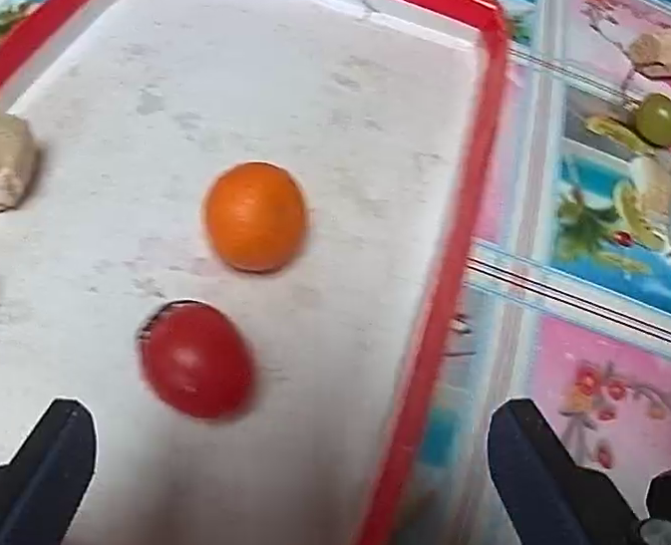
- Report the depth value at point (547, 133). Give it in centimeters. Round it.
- Approx. 28 cm.
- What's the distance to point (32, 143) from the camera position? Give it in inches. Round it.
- Approx. 8 in.
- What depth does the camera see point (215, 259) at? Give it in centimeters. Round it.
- Approx. 21 cm.
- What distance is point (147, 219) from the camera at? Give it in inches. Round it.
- Approx. 8 in.
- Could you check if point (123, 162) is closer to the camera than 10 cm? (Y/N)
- N.
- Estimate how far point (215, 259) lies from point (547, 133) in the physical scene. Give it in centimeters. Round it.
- Approx. 17 cm.
